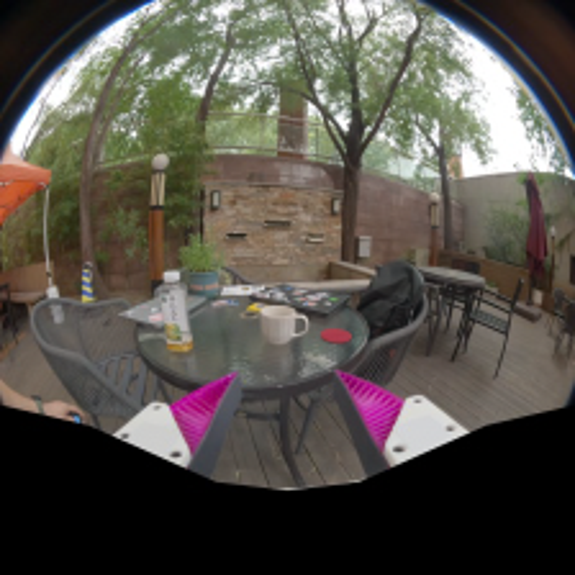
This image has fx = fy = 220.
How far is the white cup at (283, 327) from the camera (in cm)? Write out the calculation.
Physical size ≈ 9.2 cm
Endpoints: (283, 306), (283, 342)
Size in pixels = 342 - 306 = 36 px
Distance from the camera = focal length * physical size / size in pixels = 220 * 9.2 / 36 = 56.2 cm
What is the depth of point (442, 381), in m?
1.31
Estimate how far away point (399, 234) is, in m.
4.70
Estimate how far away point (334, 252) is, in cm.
425.5
